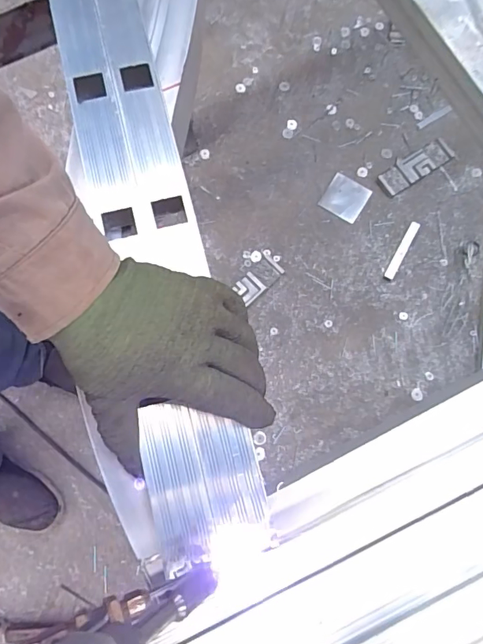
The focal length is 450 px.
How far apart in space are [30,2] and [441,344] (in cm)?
98.4

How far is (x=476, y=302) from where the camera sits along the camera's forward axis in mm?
1037

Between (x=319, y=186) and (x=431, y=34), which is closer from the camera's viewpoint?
(x=431, y=34)

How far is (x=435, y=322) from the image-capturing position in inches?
40.90

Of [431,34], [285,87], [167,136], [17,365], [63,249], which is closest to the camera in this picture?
[63,249]

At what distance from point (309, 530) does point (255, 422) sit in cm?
8.5

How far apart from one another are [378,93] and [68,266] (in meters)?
1.188

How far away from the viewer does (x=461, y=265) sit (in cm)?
106.8

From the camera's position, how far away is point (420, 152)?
1142 millimetres

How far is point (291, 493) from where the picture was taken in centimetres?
34.4

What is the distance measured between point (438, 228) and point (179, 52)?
84.1cm

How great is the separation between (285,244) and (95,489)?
693mm

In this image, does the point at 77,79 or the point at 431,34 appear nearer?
the point at 77,79

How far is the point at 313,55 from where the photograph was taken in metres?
1.234

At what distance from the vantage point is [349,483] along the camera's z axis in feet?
1.127

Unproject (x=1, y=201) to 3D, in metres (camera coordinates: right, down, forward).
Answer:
(-0.133, -0.067, 0.252)

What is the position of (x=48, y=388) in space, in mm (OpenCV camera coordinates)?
(-424, 147, 996)

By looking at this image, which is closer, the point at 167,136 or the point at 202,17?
the point at 167,136

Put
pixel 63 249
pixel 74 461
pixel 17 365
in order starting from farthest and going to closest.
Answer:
pixel 74 461 > pixel 17 365 > pixel 63 249

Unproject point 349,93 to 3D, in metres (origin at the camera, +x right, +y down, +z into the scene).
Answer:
(0.286, -0.605, 1.205)

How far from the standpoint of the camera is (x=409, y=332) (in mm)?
1038

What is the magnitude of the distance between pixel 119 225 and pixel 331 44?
113.5 cm

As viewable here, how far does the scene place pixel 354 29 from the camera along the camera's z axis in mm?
1244
